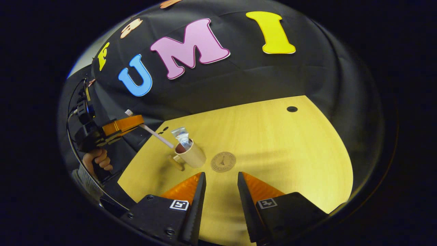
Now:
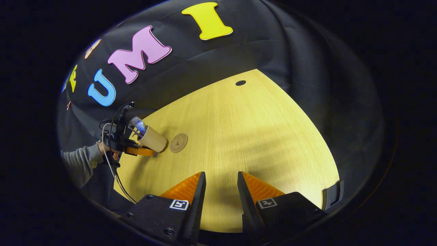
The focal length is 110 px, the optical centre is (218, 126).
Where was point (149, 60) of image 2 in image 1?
[201, 59]
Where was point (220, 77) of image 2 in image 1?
[270, 96]
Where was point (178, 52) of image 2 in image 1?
[236, 58]
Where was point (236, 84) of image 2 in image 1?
[287, 109]
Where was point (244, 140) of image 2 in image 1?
[301, 173]
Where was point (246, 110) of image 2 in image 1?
[303, 141]
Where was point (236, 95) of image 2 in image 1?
[290, 121]
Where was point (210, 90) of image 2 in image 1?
[260, 108]
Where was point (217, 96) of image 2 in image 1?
[269, 117]
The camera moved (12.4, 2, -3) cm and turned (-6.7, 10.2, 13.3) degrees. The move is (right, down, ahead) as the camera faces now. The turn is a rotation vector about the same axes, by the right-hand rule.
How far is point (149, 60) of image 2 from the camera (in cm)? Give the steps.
In image 1: (201, 59)
Lens distortion: too large to triangulate
Depth ≈ 38.9 cm
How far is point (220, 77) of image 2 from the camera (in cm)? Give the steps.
In image 1: (270, 96)
Lens distortion: too large to triangulate
Depth ≈ 57.4 cm
